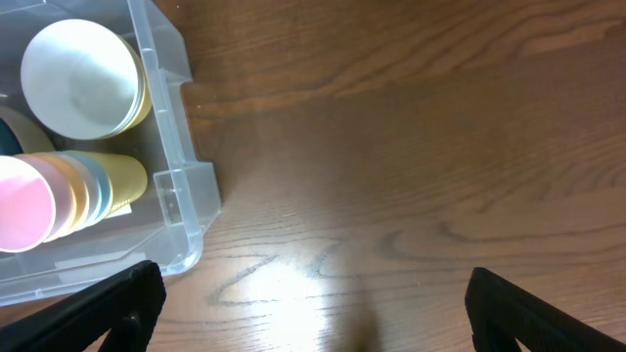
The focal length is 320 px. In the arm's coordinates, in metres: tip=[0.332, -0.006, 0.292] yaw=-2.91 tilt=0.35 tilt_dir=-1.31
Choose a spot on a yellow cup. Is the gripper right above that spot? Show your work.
Yellow cup: pixel (124, 170)
Where the gripper would land: (314, 184)
Gap right in the image ≈ -0.207 m
Gap up in the image ≈ 0.019 m
Image right, in the arm's axes = (cos(yaw), sin(yaw)) = (cos(-2.91), sin(-2.91)) = (-0.973, -0.230)
Image up, in the arm's axes = (-sin(yaw), cos(yaw)) = (0.230, -0.973)
Move = gap right × image right + gap up × image up = -0.207 × (-0.973, -0.230) + 0.019 × (0.230, -0.973) = (0.206, 0.029) m
Goal = tip + move = (0.332, -0.006) + (0.206, 0.029) = (0.538, 0.023) m
Distance to move = √(0.206² + 0.029²) = 0.208 m
Lined up (within 0.02 m)? 0.208 ≥ 0.02, so no
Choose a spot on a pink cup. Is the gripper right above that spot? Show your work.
Pink cup: pixel (26, 198)
Where the gripper would land: (314, 184)
Gap right in the image ≈ -0.220 m
Gap up in the image ≈ 0.004 m
Image right, in the arm's axes = (cos(yaw), sin(yaw)) = (cos(-2.91), sin(-2.91)) = (-0.973, -0.230)
Image up, in the arm's axes = (-sin(yaw), cos(yaw)) = (0.230, -0.973)
Move = gap right × image right + gap up × image up = -0.220 × (-0.973, -0.230) + 0.004 × (0.230, -0.973) = (0.215, 0.047) m
Goal = tip + move = (0.332, -0.006) + (0.215, 0.047) = (0.547, 0.041) m
Distance to move = √(0.215² + 0.047²) = 0.220 m
Lined up (within 0.02 m)? 0.220 ≥ 0.02, so no
